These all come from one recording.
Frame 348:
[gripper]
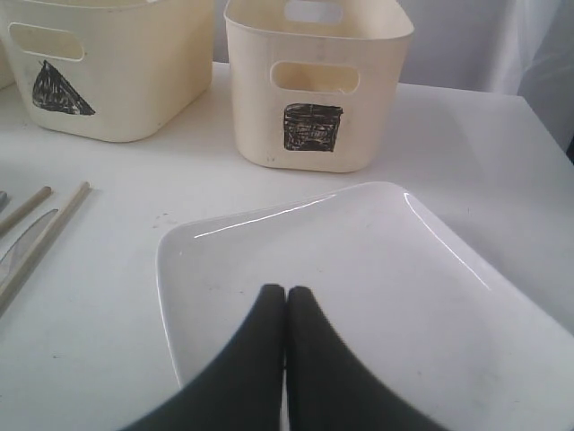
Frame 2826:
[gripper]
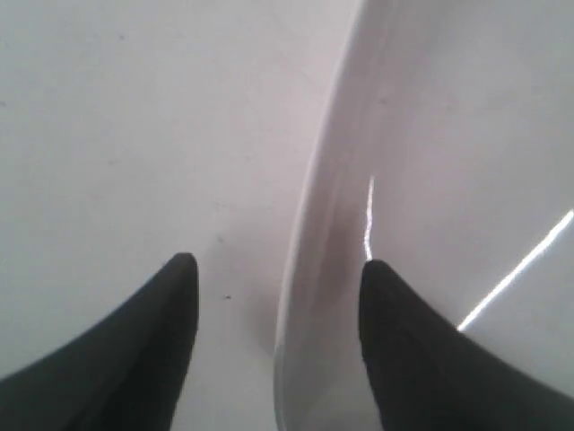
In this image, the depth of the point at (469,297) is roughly 0.158m.
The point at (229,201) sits 0.142m from the camera.
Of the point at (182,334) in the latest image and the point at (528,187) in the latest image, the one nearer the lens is the point at (182,334) in the latest image.
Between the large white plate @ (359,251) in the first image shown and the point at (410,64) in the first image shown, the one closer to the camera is the large white plate @ (359,251) in the first image shown.
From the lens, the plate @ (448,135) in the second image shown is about 0.144m away.
